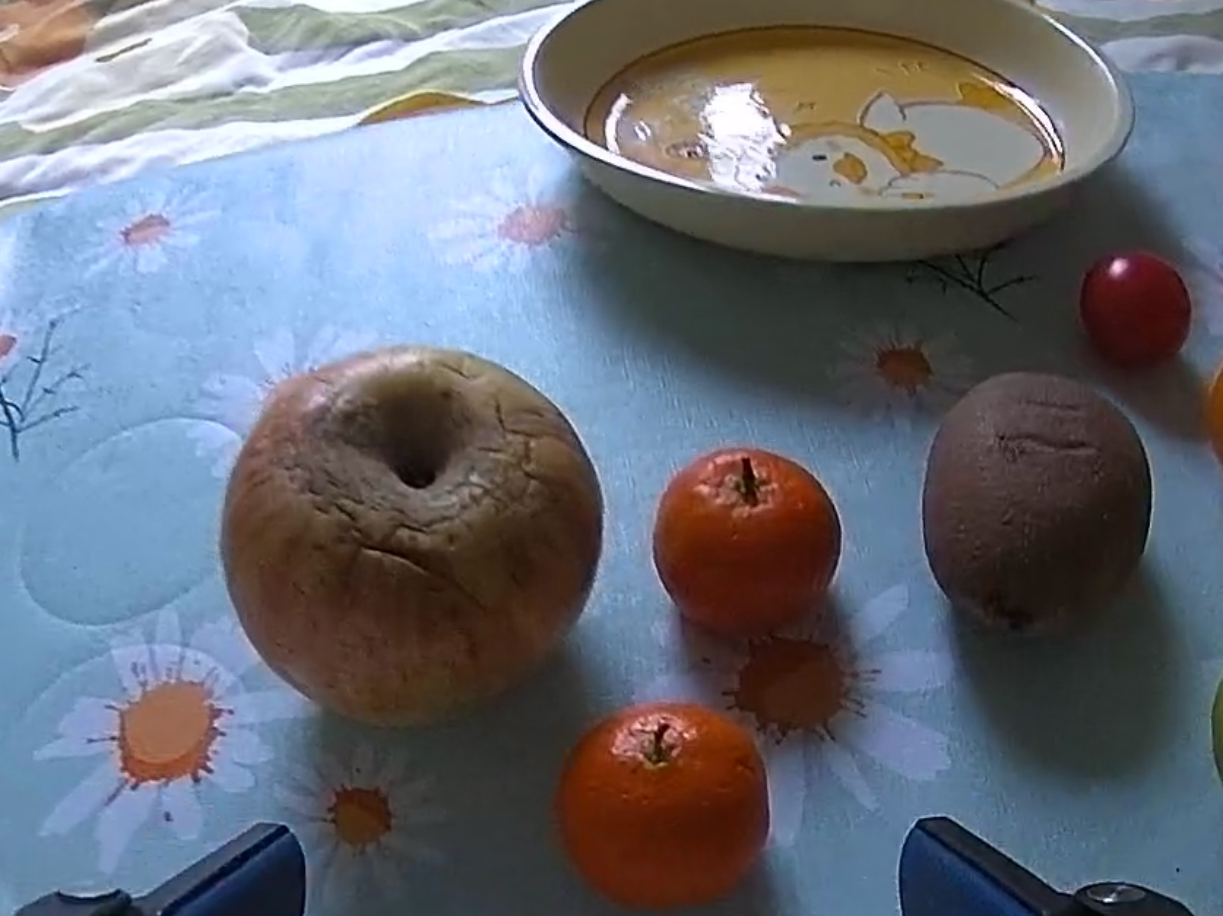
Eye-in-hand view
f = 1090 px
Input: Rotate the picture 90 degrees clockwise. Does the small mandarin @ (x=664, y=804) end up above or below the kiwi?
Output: Above.
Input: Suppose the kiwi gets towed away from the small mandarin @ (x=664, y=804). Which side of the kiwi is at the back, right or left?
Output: Left.
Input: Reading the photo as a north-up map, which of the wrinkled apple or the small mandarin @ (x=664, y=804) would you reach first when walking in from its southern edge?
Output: The small mandarin.
